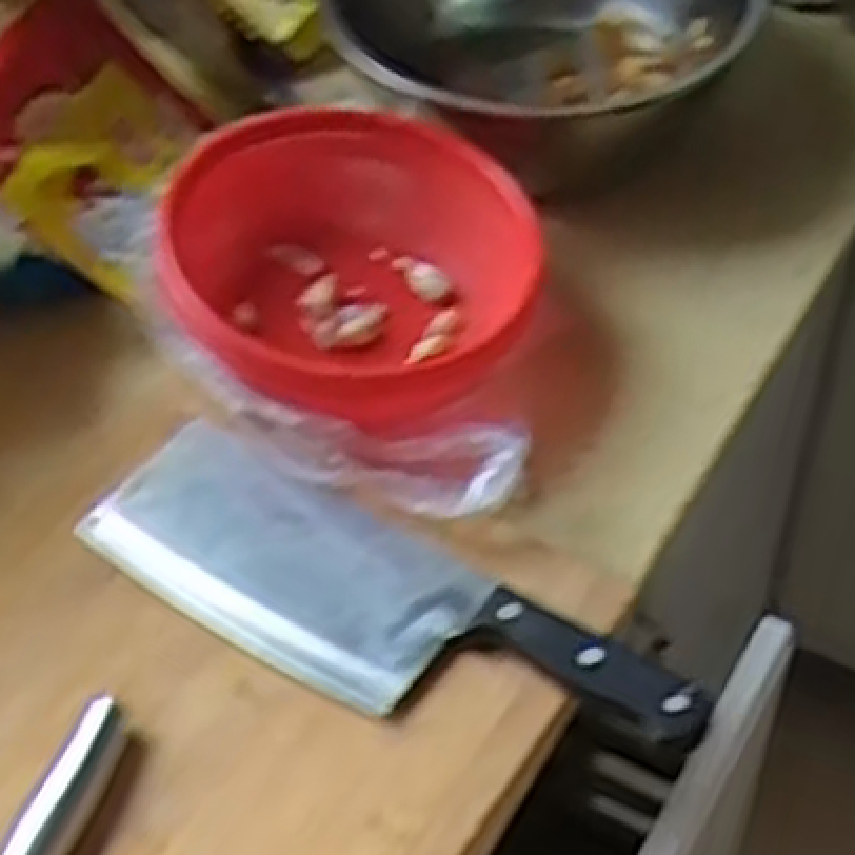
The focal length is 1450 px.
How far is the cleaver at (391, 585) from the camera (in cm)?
60.3
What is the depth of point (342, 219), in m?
0.640
